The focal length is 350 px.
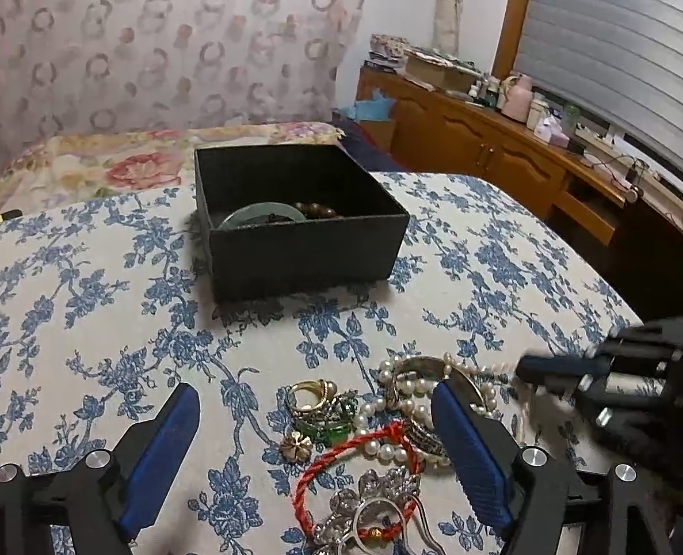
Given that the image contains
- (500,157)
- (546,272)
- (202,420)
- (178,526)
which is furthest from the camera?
(500,157)

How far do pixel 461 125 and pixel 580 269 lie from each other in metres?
1.39

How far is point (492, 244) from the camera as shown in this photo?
34.3 centimetres

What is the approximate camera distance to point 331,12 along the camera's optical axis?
1685mm

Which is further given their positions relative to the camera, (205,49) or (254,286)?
(205,49)

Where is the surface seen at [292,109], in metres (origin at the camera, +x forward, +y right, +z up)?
(2.030, -0.294, 1.054)

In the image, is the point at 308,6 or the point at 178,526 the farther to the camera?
the point at 308,6

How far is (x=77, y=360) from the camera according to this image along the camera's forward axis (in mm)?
158

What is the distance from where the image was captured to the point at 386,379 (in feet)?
0.62

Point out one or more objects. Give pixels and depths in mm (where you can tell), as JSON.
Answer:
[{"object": "pale green bangle", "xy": [259, 215]}, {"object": "open black box", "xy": [299, 253], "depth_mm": 210}, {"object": "silver hair comb", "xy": [374, 504], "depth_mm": 132}, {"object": "wooden cabinet", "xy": [489, 143], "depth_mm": 1395}, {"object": "pearl necklace", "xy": [402, 389]}, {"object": "blue-flowered cloth", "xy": [88, 316], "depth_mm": 182}]

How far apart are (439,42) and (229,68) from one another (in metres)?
1.26

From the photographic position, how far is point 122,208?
27.8 centimetres

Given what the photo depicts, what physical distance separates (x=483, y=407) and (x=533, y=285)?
0.551 feet

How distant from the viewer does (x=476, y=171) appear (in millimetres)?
1491

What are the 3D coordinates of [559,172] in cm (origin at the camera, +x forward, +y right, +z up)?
(113.6, 84.1, 40.9)

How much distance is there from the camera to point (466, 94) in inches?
63.39

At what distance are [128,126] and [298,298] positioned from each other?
2015mm

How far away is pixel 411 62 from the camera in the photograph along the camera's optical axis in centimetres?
168.4
